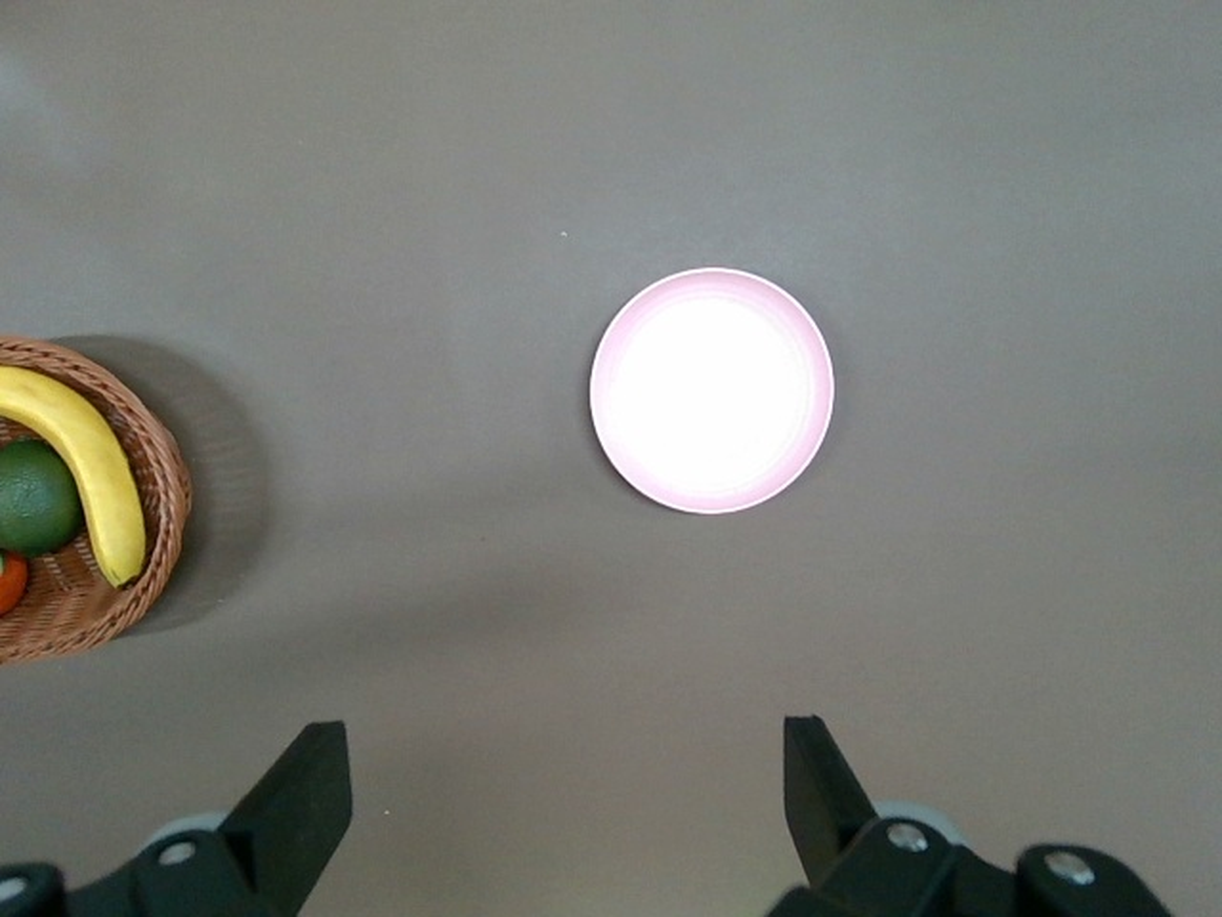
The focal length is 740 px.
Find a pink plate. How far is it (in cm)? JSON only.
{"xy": [713, 392], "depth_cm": 61.5}
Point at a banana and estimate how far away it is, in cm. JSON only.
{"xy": [86, 469], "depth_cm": 55.2}
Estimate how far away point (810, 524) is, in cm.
63.6
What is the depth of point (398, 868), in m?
0.665
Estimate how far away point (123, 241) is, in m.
0.591
